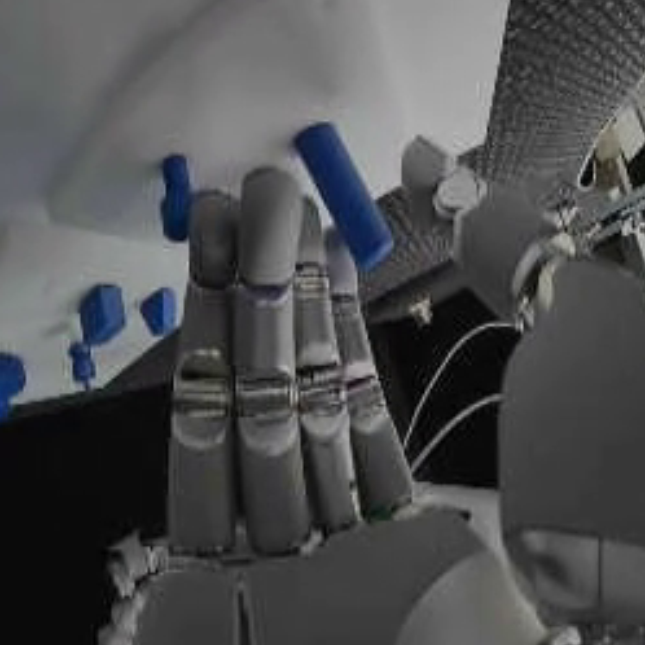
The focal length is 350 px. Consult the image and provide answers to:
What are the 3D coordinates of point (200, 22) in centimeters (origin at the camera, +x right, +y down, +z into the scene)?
(-3.4, -5.9, 7.5)

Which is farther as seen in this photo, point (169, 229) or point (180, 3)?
point (169, 229)

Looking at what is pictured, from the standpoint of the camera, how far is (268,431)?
0.300 ft

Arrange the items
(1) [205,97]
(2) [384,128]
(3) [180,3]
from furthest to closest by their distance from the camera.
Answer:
(2) [384,128] > (1) [205,97] > (3) [180,3]

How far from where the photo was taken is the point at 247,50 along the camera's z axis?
0.290 feet

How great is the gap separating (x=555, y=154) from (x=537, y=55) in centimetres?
18.6

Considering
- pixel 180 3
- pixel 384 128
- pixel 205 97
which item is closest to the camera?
pixel 180 3

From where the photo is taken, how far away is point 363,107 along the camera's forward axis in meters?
0.133

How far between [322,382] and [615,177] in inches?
59.58

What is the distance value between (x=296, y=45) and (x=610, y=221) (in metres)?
1.329

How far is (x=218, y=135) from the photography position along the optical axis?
0.380ft

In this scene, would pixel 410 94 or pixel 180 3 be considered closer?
pixel 180 3

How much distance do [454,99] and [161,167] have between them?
0.131 metres

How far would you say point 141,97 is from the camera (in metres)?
0.088

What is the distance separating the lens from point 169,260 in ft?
0.585

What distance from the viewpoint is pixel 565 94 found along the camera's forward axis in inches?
6.66

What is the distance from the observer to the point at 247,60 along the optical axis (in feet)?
0.301

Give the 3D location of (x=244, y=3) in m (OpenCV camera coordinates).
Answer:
(-0.024, -0.063, 0.075)

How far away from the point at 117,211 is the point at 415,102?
131 mm

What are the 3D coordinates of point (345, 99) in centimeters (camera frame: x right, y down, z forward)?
(0.6, -6.8, 12.4)

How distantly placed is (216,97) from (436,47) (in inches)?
3.17

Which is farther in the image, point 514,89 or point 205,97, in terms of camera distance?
point 514,89

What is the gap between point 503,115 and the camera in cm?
17.9
